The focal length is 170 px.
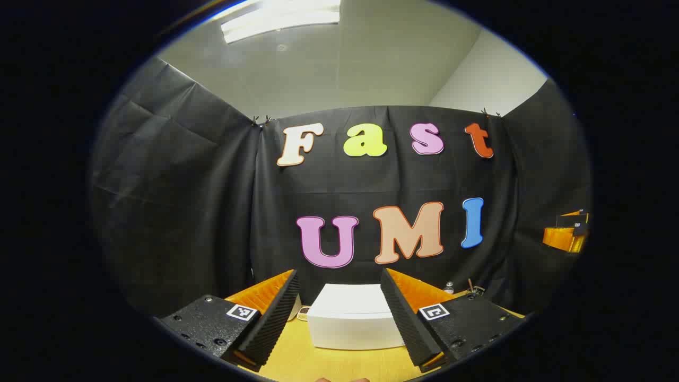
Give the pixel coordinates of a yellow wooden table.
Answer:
(339, 366)

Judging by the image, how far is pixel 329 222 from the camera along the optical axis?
78.9 centimetres

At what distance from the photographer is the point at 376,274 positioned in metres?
0.686

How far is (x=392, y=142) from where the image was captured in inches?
32.86

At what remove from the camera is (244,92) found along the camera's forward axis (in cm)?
175.7

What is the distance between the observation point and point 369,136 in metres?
0.868

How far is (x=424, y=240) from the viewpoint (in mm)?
678

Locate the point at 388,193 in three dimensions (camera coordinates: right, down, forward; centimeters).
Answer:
(23.1, -0.3, 75.5)

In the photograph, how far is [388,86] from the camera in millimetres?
1715

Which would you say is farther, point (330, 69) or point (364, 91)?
point (364, 91)

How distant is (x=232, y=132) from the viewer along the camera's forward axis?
797 mm

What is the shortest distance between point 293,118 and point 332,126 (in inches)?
12.99

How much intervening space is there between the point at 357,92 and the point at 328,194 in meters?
1.920

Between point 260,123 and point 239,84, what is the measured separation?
4.821 feet

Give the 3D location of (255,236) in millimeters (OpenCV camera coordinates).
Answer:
(-461, 270, 843)

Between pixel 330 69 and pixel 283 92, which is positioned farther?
pixel 283 92

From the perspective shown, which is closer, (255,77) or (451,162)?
(451,162)

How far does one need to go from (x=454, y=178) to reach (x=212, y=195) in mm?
1187
